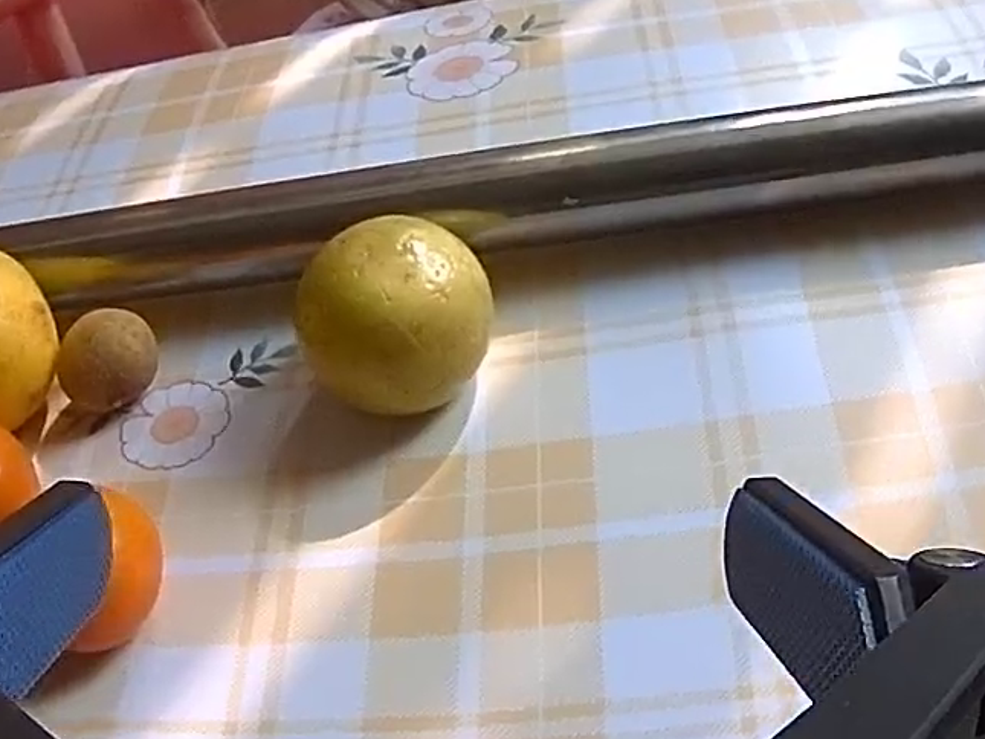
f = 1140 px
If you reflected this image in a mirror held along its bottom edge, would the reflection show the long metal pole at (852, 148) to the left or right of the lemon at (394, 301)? right
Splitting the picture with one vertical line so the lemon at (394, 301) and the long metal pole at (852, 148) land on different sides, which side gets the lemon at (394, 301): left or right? left
